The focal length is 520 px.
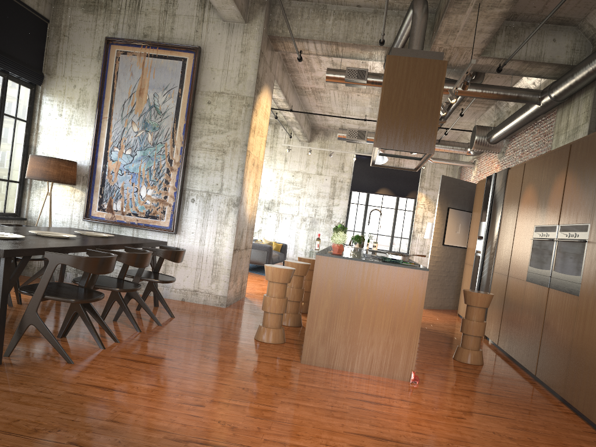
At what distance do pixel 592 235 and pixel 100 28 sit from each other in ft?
26.5

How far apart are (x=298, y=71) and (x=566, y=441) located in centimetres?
1042

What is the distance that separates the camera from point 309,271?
916 cm

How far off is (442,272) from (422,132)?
7.14m

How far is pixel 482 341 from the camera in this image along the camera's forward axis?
879 cm

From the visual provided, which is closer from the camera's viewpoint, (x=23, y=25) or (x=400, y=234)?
(x=23, y=25)

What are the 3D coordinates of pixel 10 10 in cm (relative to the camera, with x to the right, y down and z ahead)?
(-441, -352, 790)

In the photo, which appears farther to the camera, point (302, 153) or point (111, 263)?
point (302, 153)

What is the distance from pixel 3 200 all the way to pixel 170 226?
274cm

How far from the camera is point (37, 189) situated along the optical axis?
8.93 metres

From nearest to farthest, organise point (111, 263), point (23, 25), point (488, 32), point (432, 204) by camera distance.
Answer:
point (111, 263) < point (488, 32) < point (23, 25) < point (432, 204)

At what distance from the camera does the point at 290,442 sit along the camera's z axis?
367 centimetres

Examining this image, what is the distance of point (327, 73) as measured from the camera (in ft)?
31.1

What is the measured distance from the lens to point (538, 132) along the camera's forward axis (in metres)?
10.6

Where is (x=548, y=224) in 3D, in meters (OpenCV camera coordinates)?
(3.28, -0.21, 6.76)

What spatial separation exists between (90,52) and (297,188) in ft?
37.7

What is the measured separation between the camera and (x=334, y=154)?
63.9 feet

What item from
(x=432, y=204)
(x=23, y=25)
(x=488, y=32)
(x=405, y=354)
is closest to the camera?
(x=405, y=354)

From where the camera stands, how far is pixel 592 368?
5.05 meters

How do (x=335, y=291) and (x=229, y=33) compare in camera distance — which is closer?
(x=335, y=291)

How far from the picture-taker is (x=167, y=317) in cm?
723

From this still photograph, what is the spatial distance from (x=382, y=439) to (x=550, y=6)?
697 cm

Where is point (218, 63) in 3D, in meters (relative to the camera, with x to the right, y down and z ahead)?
(-1.31, -2.92, 8.53)
